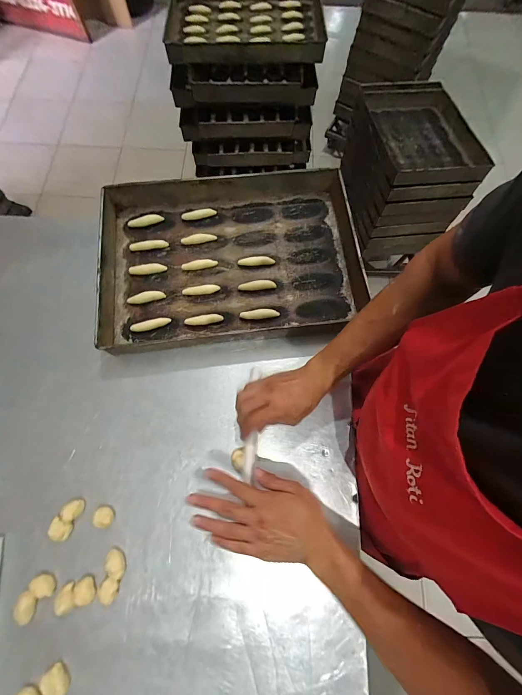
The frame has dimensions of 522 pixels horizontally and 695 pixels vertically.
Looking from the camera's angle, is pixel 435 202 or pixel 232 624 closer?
pixel 232 624

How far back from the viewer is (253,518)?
41.8 centimetres

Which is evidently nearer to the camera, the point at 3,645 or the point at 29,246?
the point at 3,645

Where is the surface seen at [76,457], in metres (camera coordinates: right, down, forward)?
(-0.320, 0.192, 0.517)

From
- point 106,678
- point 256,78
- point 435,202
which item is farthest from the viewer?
point 435,202

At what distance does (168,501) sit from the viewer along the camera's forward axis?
0.499m

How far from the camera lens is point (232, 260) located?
25.06 inches

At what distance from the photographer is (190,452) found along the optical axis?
52.7cm

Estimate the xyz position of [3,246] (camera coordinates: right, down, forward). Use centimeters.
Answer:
(-56.1, -22.0, 65.0)

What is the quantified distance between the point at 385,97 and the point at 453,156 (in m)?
0.385

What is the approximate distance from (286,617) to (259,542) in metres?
0.153

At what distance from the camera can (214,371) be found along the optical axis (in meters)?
0.565

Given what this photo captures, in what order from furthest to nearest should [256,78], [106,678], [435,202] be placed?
1. [435,202]
2. [256,78]
3. [106,678]

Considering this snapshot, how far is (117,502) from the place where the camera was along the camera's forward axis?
498mm

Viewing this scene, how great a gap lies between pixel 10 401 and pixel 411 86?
5.745ft

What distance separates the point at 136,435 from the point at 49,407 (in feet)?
0.555

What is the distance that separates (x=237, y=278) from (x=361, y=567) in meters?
0.518

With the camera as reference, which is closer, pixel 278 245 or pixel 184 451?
pixel 184 451

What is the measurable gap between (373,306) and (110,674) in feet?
2.140

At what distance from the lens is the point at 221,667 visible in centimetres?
42.9

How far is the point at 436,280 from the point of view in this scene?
1.247 ft

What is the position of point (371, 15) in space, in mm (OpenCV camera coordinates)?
(471, -1424, 1275)

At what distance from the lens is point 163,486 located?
1.665 ft
